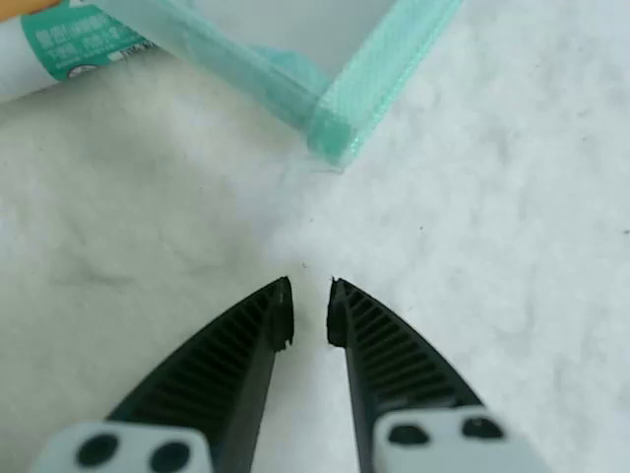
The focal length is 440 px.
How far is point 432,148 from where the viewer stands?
0.578 ft

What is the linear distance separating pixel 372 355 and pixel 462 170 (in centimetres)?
9.9

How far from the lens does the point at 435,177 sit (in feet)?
0.573

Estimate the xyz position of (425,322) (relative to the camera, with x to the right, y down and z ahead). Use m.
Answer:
(0.038, 0.032, 0.167)

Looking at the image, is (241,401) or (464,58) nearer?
(241,401)

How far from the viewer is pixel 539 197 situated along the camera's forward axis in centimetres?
17.5

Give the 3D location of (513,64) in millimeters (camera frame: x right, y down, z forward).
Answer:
(77, -70, 181)

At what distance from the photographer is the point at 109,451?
7.4 cm

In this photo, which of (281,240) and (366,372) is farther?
(281,240)

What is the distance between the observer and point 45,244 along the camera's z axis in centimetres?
15.9

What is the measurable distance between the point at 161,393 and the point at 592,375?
15.4 centimetres

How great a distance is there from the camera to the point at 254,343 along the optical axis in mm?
110

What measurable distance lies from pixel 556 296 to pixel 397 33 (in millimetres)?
113

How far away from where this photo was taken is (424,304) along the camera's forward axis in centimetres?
16.8

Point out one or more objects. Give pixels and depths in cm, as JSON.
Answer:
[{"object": "pen", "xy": [59, 44], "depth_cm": 15.1}]

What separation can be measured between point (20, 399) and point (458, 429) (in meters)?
0.143

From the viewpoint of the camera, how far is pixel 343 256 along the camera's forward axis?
169 millimetres
